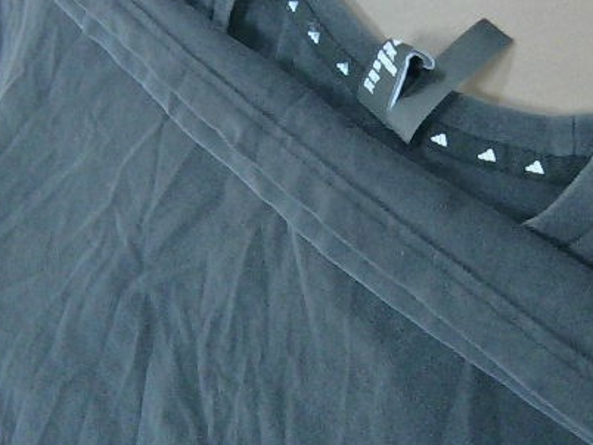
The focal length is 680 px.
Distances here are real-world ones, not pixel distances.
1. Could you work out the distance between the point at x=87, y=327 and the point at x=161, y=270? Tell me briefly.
Straight line: 6.4 centimetres.
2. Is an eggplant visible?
Nope
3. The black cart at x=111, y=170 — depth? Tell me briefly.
I can't find the black cart in this picture.
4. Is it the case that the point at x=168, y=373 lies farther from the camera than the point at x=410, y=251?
Yep
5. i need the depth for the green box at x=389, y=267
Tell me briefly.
No green box in view, so I can't say.
